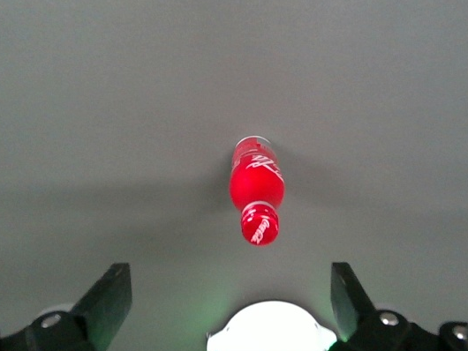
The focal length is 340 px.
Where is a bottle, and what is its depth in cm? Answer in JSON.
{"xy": [257, 182], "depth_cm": 29.0}
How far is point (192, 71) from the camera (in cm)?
38.9
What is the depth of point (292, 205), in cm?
44.1
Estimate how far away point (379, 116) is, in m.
0.411
